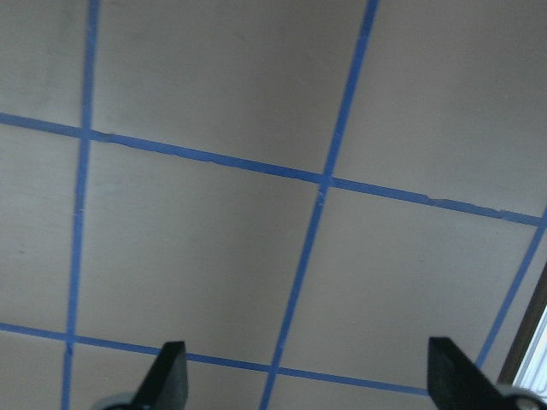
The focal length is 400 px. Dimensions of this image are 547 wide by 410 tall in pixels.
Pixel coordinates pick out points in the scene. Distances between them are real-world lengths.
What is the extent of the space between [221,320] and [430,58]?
0.34 metres

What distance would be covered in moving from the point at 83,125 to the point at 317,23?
0.777ft

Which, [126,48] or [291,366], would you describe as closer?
[126,48]

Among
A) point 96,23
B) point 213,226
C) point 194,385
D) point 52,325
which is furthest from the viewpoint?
point 194,385

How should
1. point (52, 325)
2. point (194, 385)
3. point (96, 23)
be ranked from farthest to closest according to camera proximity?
point (194, 385), point (52, 325), point (96, 23)

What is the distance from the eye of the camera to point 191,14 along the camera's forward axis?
13.70 inches

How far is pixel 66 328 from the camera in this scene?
0.45m

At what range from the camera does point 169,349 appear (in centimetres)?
13.7

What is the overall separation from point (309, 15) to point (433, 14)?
0.362 feet

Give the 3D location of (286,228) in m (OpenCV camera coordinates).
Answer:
(0.012, 0.025, 0.415)

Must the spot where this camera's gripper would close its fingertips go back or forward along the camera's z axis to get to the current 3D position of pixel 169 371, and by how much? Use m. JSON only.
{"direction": "back", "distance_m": 0.037}

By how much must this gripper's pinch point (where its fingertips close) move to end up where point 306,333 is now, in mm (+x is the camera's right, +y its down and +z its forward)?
(24, 91, 298)

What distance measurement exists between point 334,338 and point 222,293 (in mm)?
141

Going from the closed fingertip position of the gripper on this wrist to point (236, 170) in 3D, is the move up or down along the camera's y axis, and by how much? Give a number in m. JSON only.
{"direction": "up", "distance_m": 0.092}

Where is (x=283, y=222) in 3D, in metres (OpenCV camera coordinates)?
(0.008, 0.018, 0.413)

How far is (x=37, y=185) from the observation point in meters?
0.40

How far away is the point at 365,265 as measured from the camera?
431mm

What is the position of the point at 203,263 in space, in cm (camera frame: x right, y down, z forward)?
(-7.7, 6.3, 42.7)

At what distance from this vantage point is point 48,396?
482mm

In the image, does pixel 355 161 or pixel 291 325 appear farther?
pixel 291 325

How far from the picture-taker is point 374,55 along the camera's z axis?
0.36 m

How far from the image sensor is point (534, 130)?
38.8cm

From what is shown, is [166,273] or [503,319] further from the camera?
[503,319]

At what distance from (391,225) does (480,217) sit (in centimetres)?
9.5

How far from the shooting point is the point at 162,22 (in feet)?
1.15

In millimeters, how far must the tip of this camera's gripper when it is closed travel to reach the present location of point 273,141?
256

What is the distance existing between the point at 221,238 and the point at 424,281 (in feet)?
0.75
